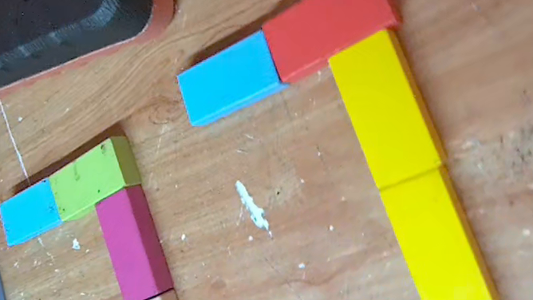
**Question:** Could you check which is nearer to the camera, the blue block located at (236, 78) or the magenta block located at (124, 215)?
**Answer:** The blue block

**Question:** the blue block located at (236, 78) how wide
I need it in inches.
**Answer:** About 1.2 inches

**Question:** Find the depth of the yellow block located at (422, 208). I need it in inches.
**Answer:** About 9.1 inches

